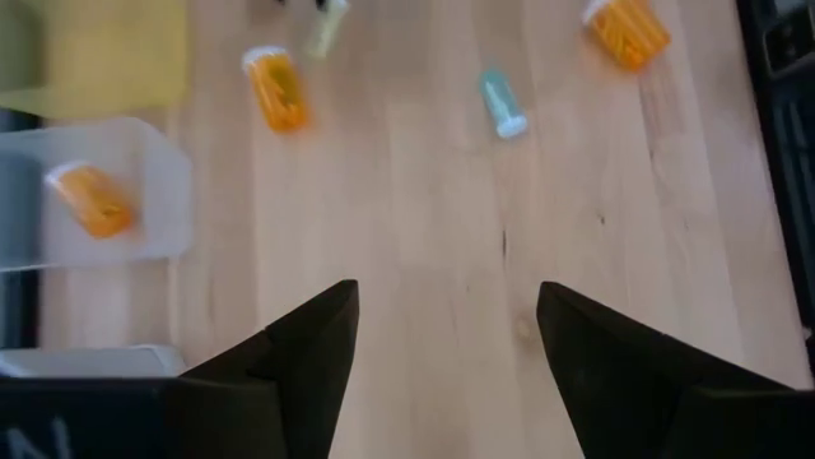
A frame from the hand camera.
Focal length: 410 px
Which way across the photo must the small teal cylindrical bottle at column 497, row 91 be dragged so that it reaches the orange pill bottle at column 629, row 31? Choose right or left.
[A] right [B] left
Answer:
[A] right
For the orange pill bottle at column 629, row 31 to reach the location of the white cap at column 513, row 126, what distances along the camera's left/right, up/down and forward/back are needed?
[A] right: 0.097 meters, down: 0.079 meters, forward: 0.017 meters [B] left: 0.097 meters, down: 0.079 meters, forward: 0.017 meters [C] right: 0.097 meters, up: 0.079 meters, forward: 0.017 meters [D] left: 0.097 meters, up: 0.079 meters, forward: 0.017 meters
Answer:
[B] left: 0.097 meters, down: 0.079 meters, forward: 0.017 meters
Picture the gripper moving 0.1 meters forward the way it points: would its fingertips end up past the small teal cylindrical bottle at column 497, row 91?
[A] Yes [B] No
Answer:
[B] No
